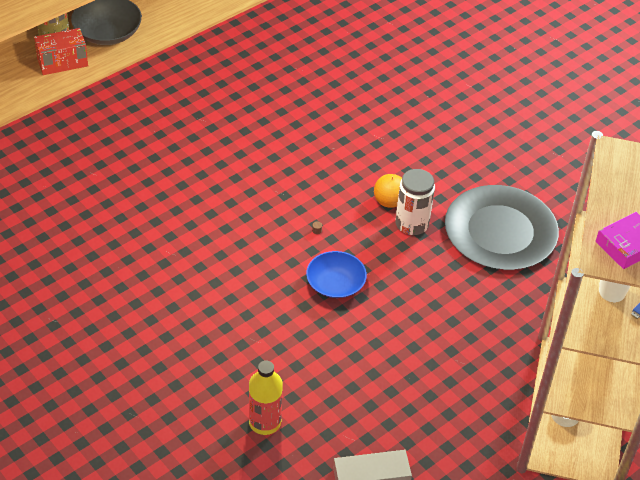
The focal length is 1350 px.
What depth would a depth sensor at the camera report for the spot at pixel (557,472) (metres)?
2.6 meters
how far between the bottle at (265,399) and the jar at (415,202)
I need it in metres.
0.6 meters
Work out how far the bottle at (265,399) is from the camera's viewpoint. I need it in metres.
2.6 meters
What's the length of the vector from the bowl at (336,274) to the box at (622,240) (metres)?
0.9 meters
